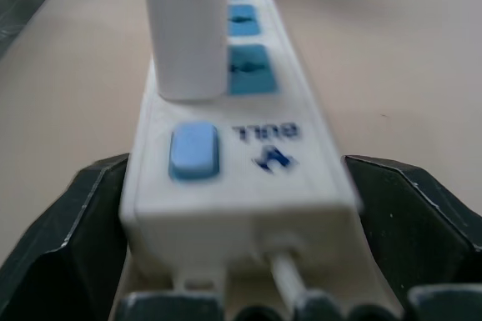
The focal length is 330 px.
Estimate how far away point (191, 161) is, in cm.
8.2
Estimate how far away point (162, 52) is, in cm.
9.7
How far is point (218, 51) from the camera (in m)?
0.10
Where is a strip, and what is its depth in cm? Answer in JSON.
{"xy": [237, 174], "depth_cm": 8.4}
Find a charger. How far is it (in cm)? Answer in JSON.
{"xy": [186, 16], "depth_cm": 8.9}
